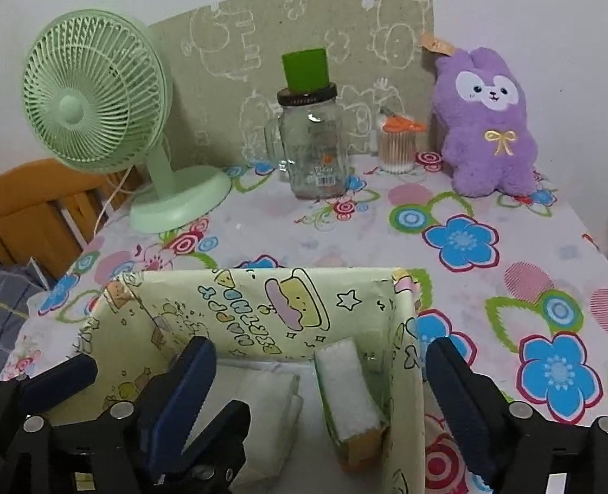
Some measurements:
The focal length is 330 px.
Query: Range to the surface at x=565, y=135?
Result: 42.8 cm or so.
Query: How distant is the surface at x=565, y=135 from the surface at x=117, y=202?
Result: Looks like 85.4 cm.
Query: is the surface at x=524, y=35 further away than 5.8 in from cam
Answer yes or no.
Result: Yes.
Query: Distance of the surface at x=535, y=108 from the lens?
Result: Looks like 41.7 cm.
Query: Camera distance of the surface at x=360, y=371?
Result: 15.0 cm.
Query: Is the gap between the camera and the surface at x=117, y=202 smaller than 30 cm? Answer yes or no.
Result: No.
